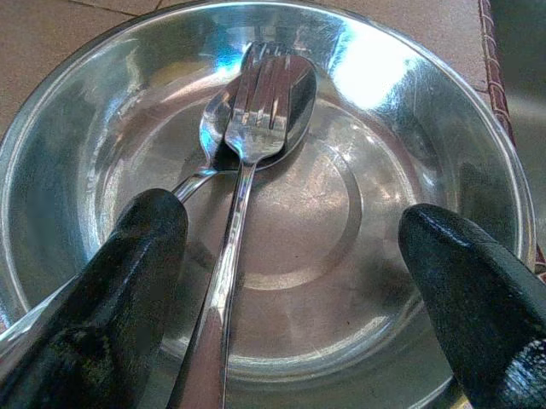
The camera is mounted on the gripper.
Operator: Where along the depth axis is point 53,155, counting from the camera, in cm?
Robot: 11.6 cm.
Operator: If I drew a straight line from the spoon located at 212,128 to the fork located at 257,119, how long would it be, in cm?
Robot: 1.8 cm.
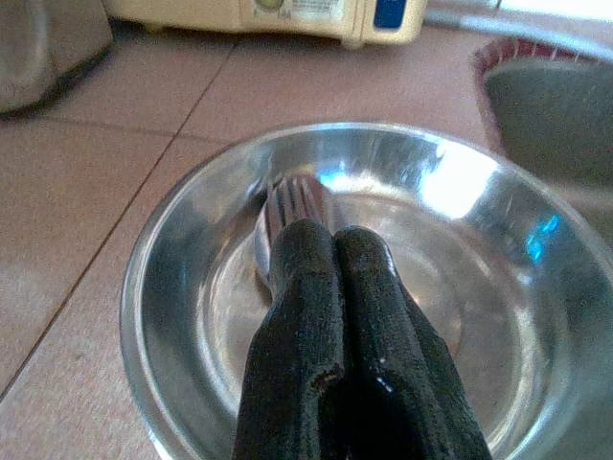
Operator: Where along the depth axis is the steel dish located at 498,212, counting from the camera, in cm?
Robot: 17.4 cm.
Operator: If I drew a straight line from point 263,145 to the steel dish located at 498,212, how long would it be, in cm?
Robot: 11.1 cm.
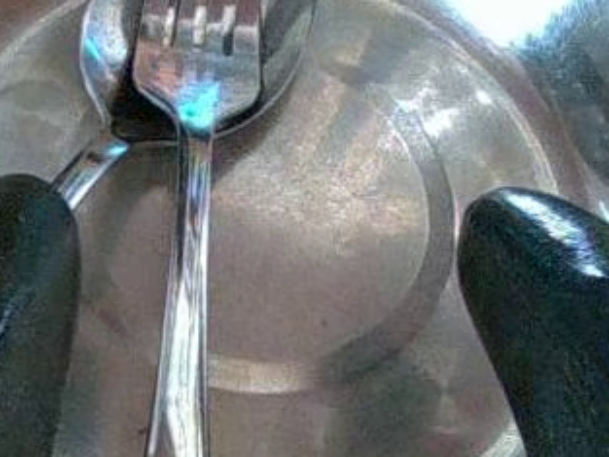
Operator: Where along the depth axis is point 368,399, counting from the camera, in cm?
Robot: 13.4 cm.
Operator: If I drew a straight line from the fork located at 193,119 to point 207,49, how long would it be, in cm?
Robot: 1.3 cm.
